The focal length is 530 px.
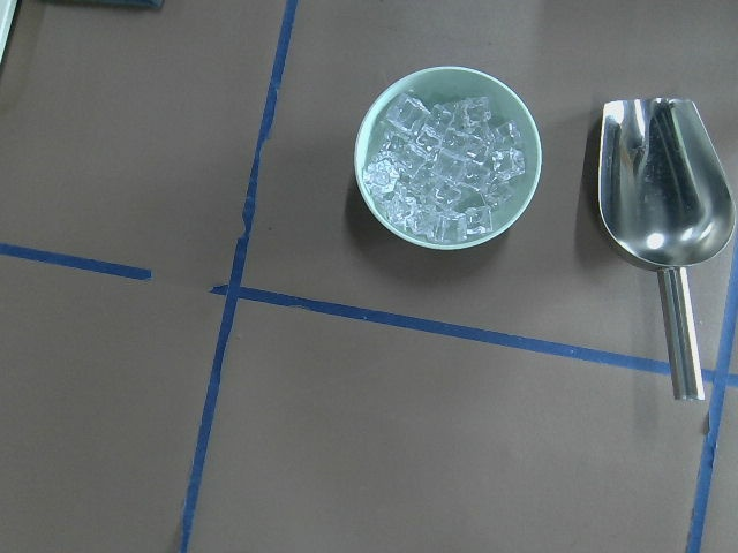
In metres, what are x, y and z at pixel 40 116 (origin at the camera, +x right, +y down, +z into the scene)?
(-0.288, -0.138, 0.465)

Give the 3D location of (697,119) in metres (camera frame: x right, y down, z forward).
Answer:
(0.255, -0.122, 0.415)

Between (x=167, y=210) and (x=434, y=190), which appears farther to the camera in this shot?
(x=167, y=210)

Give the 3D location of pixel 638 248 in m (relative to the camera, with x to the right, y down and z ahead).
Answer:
(0.203, -0.020, 0.405)

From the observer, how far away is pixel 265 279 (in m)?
0.45

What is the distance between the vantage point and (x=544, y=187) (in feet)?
1.45

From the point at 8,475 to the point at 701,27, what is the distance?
0.69m

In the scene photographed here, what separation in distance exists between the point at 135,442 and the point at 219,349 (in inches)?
4.13

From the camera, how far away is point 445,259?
44.1 cm

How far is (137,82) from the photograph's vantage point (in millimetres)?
462

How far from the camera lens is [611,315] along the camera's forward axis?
0.43 m

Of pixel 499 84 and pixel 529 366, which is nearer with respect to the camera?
pixel 499 84

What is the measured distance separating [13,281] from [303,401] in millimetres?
272

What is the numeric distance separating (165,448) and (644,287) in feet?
1.36

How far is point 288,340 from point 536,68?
0.31 m

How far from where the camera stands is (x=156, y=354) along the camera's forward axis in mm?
449

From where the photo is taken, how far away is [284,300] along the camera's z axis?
44.6 centimetres

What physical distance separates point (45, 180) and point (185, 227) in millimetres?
132

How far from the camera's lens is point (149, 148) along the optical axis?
45.9 cm

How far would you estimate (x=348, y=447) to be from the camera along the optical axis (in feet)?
1.43

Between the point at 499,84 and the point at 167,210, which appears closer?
the point at 499,84
